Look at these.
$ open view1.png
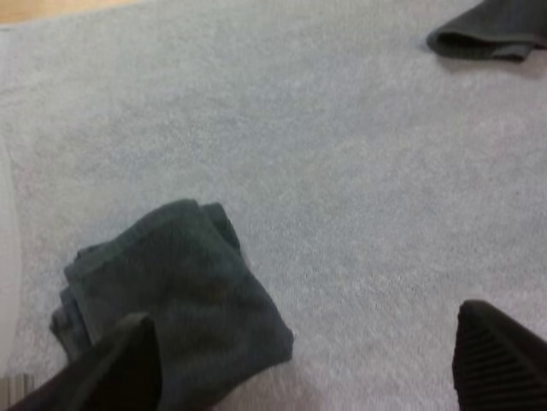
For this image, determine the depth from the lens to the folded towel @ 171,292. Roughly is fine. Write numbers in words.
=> Four hundred six millimetres
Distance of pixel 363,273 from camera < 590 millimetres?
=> Yes
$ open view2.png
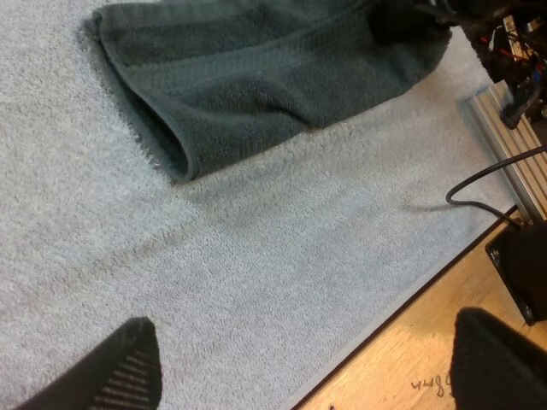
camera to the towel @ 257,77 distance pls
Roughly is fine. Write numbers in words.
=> Four hundred two millimetres
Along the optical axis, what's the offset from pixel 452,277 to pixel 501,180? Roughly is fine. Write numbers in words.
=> Eighty-seven millimetres
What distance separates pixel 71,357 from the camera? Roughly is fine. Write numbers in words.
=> Two hundred eighty-one millimetres
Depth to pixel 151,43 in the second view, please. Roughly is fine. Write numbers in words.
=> Three hundred sixty-five millimetres
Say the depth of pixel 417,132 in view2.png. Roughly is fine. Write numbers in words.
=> Four hundred ninety-four millimetres
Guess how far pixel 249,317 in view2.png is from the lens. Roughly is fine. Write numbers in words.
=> Three hundred forty-three millimetres
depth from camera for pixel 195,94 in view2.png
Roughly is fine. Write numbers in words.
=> Three hundred sixty-eight millimetres
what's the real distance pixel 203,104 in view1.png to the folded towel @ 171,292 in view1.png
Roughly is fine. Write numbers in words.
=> Two hundred fifteen millimetres
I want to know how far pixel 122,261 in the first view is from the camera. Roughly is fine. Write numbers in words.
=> Four hundred seventeen millimetres
